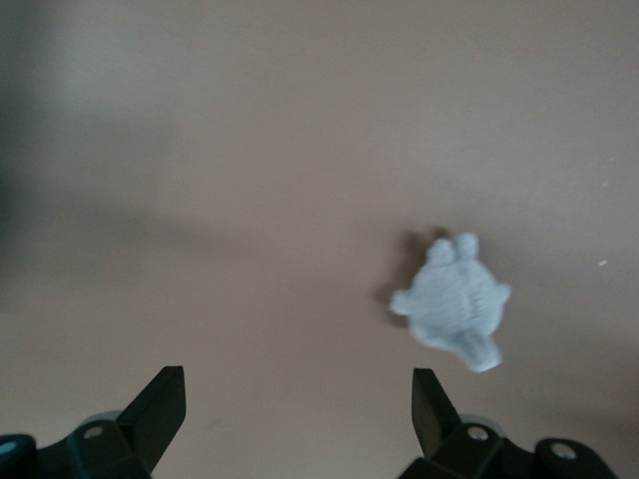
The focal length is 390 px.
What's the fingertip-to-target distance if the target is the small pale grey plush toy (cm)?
The separation between the fingertips and the small pale grey plush toy measures 23.2 cm.
